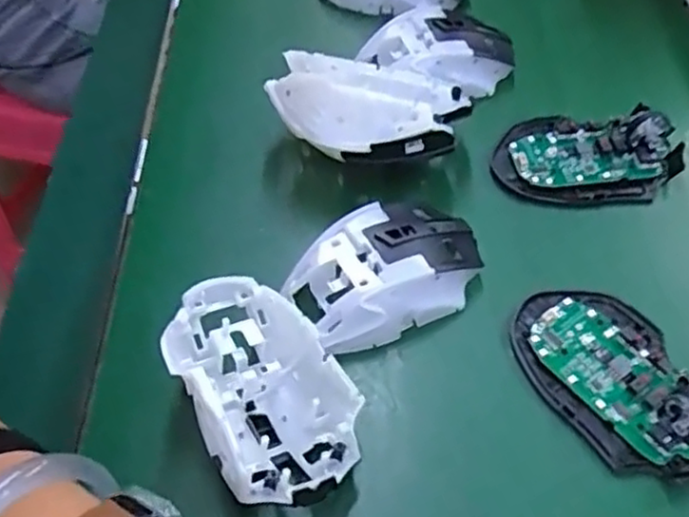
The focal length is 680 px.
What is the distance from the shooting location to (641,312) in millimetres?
354

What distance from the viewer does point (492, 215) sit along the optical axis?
15.76 inches

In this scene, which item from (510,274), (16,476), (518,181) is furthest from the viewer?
(518,181)

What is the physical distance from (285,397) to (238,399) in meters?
0.022

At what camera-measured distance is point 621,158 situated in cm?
41.5

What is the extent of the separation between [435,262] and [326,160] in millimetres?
117

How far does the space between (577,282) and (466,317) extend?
65 mm

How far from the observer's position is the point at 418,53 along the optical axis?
1.452 ft

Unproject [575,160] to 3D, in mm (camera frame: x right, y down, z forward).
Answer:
(142, -60, 415)

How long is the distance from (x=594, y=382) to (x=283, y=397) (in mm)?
151

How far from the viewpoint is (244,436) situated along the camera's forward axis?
310 mm

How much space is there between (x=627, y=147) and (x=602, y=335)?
138 millimetres

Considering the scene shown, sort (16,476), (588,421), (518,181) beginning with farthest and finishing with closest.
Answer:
(518,181) → (588,421) → (16,476)

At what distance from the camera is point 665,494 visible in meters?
0.302

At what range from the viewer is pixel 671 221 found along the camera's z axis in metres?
0.390

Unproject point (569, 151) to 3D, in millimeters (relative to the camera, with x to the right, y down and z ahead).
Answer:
(139, -66, 418)

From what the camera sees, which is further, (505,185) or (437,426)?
(505,185)

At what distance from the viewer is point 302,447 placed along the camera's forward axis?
0.305m

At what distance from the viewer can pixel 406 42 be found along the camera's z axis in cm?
45.0

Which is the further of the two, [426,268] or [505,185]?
[505,185]

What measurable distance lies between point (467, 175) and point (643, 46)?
0.211 meters

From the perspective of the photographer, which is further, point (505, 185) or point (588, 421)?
point (505, 185)

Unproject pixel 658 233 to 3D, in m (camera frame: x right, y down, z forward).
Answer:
(0.180, -0.014, 0.384)
